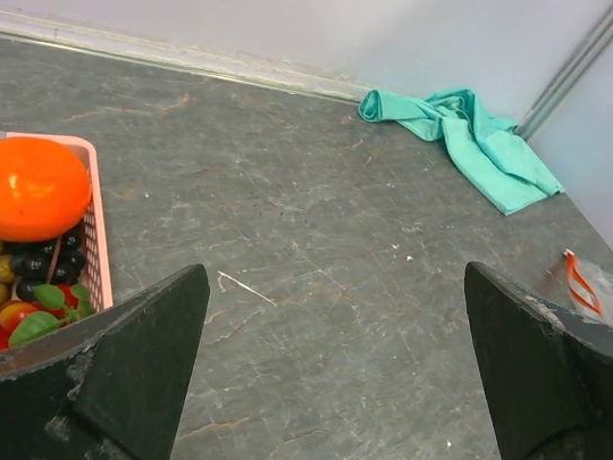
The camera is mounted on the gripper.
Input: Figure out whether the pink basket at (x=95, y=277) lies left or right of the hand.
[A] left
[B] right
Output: A
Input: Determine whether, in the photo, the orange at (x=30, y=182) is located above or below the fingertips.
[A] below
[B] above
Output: B
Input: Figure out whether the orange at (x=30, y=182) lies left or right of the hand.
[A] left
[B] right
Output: A
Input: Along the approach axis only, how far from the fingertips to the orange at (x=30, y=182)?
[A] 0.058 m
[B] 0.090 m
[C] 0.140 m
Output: C
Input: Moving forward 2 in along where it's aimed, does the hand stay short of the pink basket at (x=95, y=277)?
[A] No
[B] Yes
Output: B
